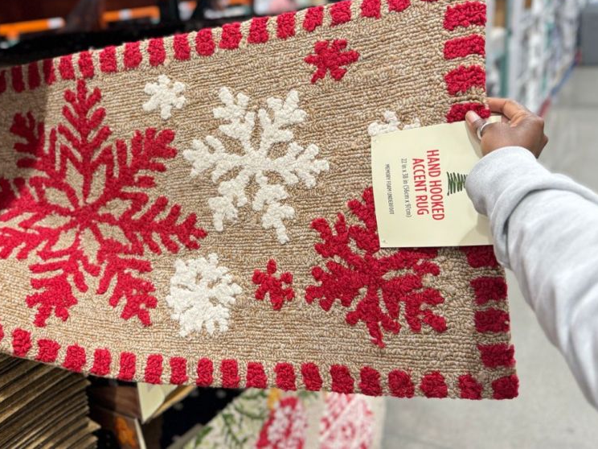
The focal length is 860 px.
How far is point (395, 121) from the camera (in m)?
1.220
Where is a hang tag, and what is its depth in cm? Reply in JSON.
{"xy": [426, 187], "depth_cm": 121.7}
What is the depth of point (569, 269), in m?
1.029
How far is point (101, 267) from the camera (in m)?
1.429
